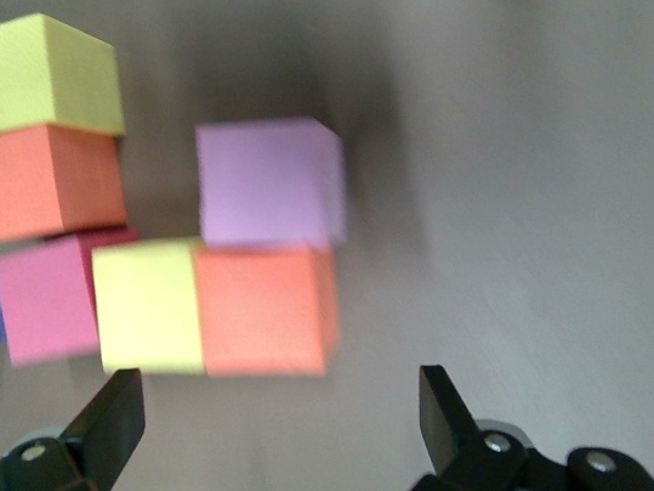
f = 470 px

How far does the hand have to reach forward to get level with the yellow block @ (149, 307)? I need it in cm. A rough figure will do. 8
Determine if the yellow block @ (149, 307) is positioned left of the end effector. yes
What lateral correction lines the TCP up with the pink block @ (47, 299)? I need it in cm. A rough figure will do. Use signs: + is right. -13
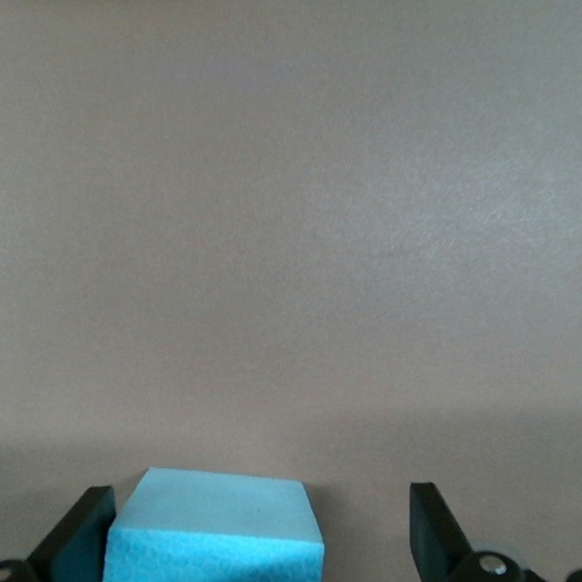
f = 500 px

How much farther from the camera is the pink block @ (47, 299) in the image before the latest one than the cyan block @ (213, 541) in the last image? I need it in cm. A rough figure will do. 12
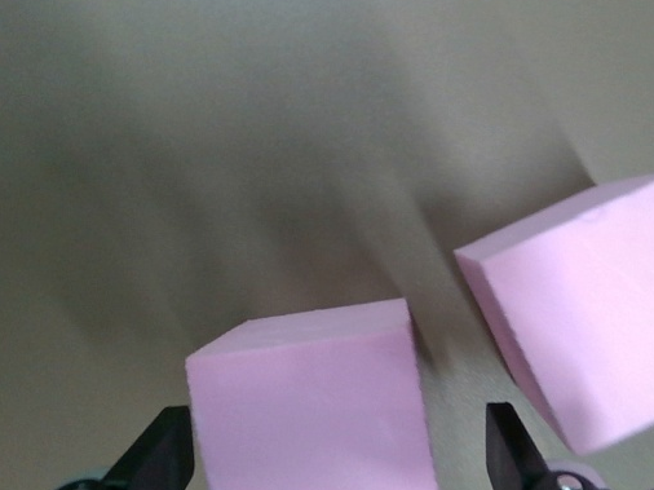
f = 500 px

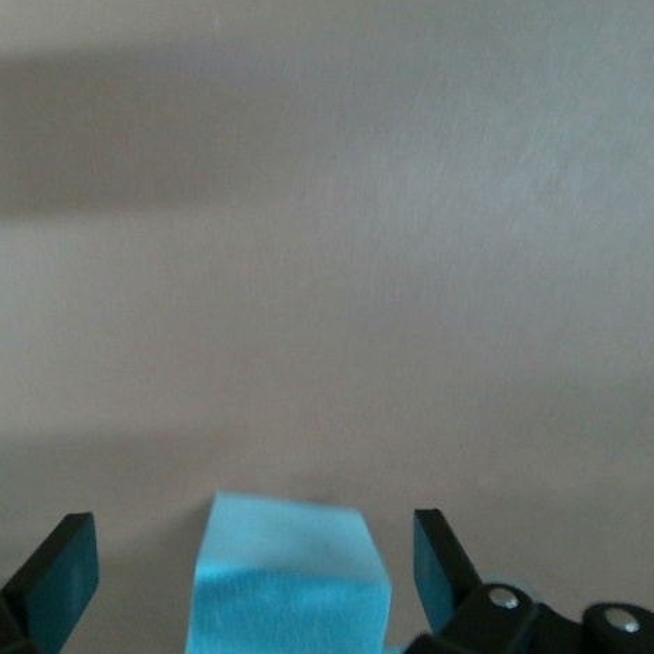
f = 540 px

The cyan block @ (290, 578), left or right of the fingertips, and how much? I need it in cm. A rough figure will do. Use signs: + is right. 1
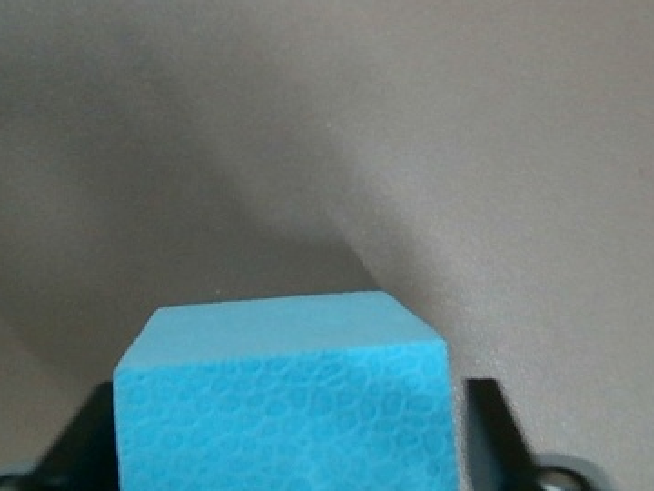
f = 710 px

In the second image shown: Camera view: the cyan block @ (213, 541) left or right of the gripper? left
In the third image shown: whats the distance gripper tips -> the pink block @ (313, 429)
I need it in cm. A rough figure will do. 3
